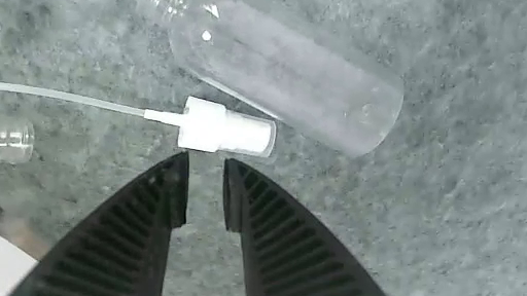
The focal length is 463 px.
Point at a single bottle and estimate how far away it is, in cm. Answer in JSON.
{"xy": [282, 69], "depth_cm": 21.8}
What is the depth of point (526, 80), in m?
0.233
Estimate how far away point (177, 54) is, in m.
0.210
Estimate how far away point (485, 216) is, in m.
0.257
